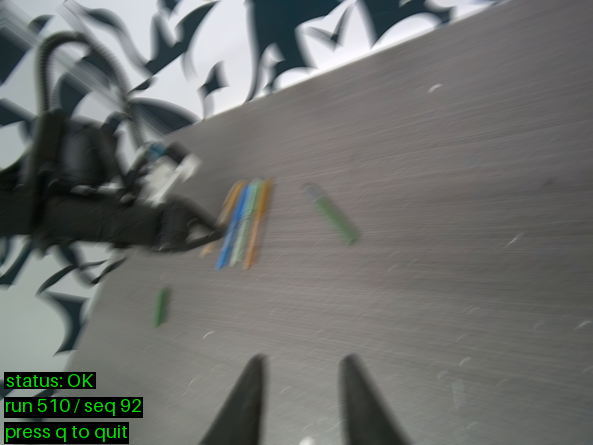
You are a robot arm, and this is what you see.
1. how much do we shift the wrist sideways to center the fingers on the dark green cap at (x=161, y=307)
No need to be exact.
25 centimetres left
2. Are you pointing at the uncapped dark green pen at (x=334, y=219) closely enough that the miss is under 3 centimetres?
no
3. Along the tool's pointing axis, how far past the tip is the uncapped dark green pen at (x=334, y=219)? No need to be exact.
about 23 centimetres
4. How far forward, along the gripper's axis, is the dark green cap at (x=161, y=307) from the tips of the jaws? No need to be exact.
about 27 centimetres
